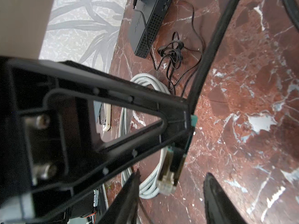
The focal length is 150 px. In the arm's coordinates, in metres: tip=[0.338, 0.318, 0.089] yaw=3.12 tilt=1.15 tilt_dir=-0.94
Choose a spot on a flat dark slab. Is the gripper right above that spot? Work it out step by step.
Flat dark slab: at (155, 14)
Where the gripper would land: (167, 179)
Offset right in the picture ≈ -0.107 m
Offset up in the picture ≈ 0.240 m
Picture right, in the arm's axes = (cos(yaw), sin(yaw)) = (cos(3.12), sin(3.12)) = (-1.000, 0.022)
Picture up, in the arm's axes = (-sin(yaw), cos(yaw)) = (-0.022, -1.000)
Move = offset right * picture right + offset up * picture up = -0.107 * (-1.000, 0.022) + 0.240 * (-0.022, -1.000) = (0.102, -0.242) m
New position = tip + move = (0.338, 0.318) + (0.102, -0.242) = (0.440, 0.076) m
Length of the move = sqrt(0.102^2 + (-0.242)^2) = 0.263 m
Lined up (within 0.02 m)? 0.263 >= 0.02, so no
